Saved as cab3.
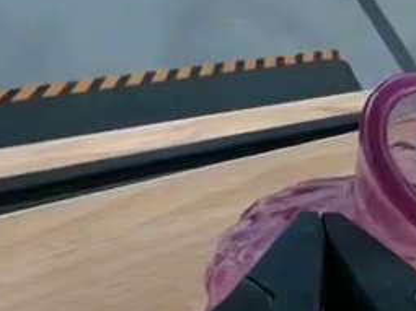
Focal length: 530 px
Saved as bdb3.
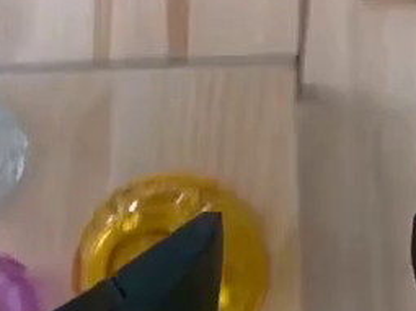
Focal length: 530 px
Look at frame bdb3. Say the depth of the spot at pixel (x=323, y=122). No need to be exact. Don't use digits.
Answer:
Twenty-eight centimetres
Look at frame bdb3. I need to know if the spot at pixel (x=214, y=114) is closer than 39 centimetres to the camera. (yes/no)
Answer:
Yes
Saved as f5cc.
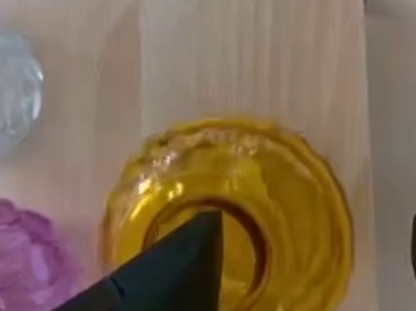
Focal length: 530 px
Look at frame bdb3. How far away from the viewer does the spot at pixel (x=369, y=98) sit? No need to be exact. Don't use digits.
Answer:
Twenty-eight centimetres
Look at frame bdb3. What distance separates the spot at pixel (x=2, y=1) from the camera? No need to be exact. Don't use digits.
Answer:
Thirty-two centimetres
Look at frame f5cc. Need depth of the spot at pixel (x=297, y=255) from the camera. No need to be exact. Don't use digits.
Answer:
Twelve centimetres
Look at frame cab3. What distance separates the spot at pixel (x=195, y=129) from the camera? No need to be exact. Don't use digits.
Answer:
Twenty-six centimetres
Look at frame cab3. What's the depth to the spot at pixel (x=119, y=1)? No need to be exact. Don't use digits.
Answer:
One hundred fifty-one centimetres
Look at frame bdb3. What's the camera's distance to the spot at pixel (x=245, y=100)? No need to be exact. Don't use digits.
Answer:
Twenty-four centimetres
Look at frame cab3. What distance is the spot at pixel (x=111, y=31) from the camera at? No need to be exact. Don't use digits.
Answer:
One hundred forty-four centimetres
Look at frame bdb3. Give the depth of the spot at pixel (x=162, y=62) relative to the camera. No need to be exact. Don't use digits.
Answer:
Thirty centimetres
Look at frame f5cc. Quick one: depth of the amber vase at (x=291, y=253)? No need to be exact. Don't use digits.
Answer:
Eleven centimetres
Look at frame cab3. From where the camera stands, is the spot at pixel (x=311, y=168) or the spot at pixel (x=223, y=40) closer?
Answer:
The spot at pixel (x=311, y=168)
